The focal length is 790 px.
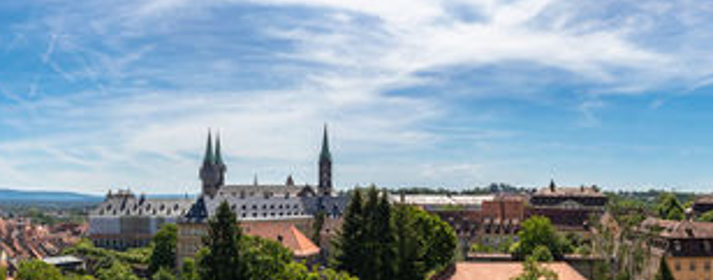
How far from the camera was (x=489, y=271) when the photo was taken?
63.9 meters

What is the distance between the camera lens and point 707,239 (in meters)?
69.8

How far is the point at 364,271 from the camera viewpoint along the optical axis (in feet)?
202

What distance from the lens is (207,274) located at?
64085 mm

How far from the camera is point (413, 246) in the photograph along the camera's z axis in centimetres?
6321

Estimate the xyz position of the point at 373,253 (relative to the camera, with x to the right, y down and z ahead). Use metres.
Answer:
(1.63, 8.72, 61.72)

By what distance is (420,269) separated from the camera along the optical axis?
2487 inches

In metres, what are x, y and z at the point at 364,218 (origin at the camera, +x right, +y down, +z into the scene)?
(0.94, 6.18, 62.93)

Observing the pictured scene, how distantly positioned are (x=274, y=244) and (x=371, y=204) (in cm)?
1298

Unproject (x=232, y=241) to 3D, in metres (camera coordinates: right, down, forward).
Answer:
(-8.96, 7.84, 64.29)

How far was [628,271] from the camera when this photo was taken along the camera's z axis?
2880 inches

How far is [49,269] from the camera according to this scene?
5490 cm

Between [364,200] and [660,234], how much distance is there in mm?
29190

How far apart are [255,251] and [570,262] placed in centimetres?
3063

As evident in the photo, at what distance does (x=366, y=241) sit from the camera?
6212 cm
